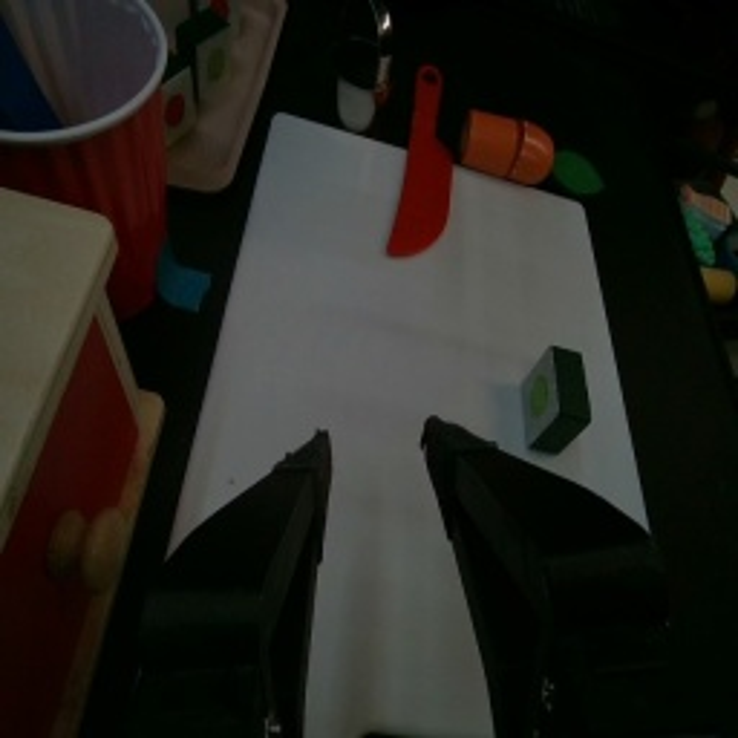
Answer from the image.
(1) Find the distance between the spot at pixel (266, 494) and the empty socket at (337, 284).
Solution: I don't see the empty socket anywhere in the frame.
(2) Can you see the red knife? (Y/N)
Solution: Y
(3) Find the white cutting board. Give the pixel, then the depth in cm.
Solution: (376, 318), 28.9cm
